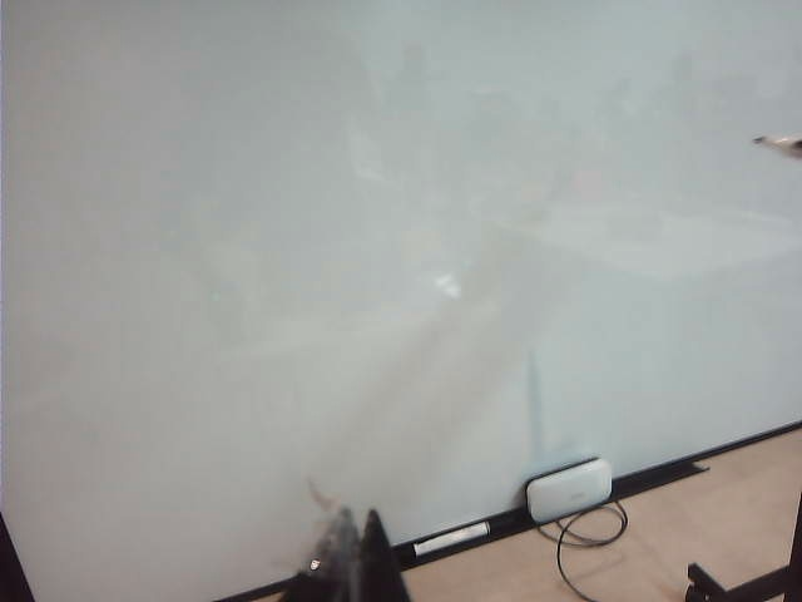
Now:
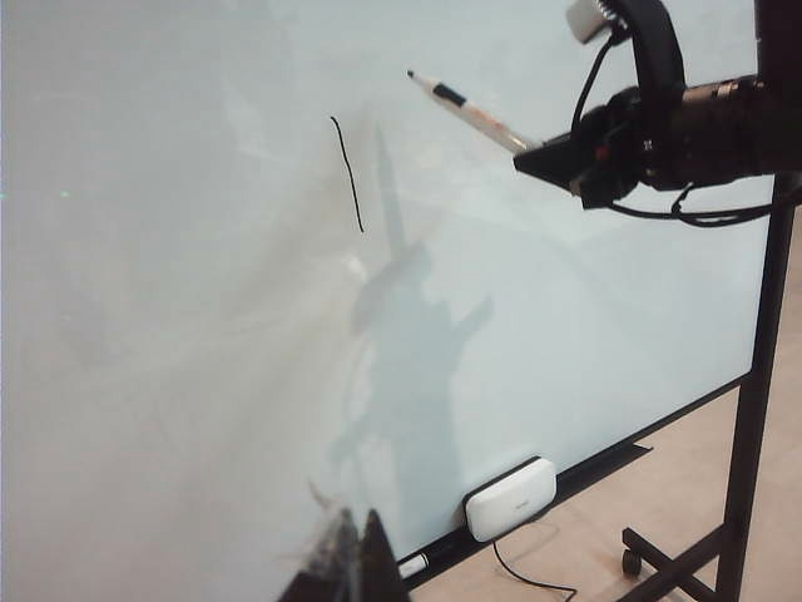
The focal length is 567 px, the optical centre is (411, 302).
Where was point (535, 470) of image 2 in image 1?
[594, 469]
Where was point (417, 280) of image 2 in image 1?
[503, 291]
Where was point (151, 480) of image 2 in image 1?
[288, 418]
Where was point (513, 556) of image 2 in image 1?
[576, 573]
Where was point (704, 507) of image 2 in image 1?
[779, 557]
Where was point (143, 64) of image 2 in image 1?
[323, 120]
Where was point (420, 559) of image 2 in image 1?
[482, 526]
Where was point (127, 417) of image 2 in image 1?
[279, 367]
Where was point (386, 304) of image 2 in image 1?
[475, 307]
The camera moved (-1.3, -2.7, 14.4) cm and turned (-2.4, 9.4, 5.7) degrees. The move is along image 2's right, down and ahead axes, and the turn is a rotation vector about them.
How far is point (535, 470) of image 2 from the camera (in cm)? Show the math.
In image 1: (594, 469)
Lens distortion: small
Corrected for the turn = (594, 469) rotated by (2.4, -9.4, -5.7) degrees = (508, 424)
Shift in y = 424 - 470 = -46 px
Pixels from centre = 424 - 302 = 122 px
Depth = (focal length * move down - pixels from centre * move ahead) / shift = (567 * (-2.7) - 122 * 14.4) / (-46) = (-1530.9 - 1756.8) / (-46) = -3287.7 / (-46) = 71.5 cm
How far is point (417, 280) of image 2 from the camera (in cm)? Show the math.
In image 1: (503, 291)
Lens distortion: small
Corrected for the turn = (503, 291) rotated by (2.4, -9.4, -5.7) degrees = (407, 263)
Shift in y = 263 - 280 = -17 px
Pixels from centre = 263 - 302 = -39 px
Depth = (focal length * move down - pixels from centre * move ahead) / shift = (567 * (-2.7) - (-39) * 14.4) / (-17) = (-1530.9 - (-561.6)) / (-17) = -969.3 / (-17) = 57.0 cm
